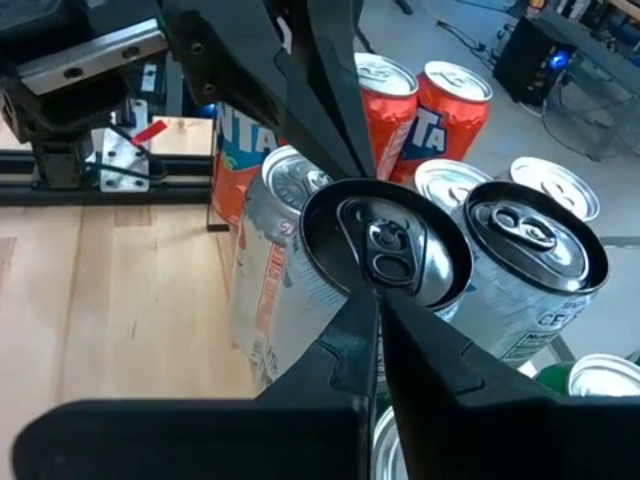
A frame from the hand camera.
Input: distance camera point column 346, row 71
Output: The camera sees point column 346, row 71 at a depth of 0.147 meters.
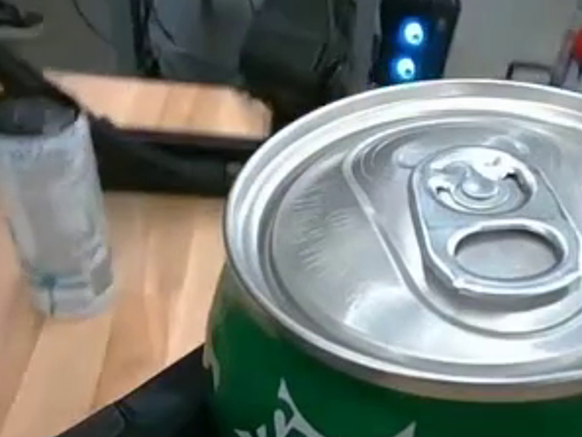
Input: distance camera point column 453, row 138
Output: The camera sees point column 453, row 138 at a depth of 0.086 meters.
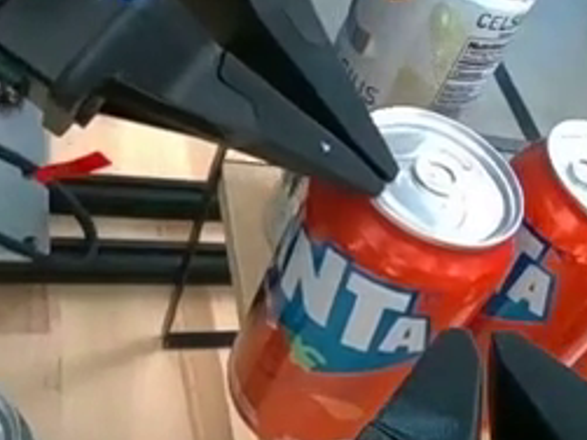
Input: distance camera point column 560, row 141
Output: The camera sees point column 560, row 141 at a depth of 0.243 meters.
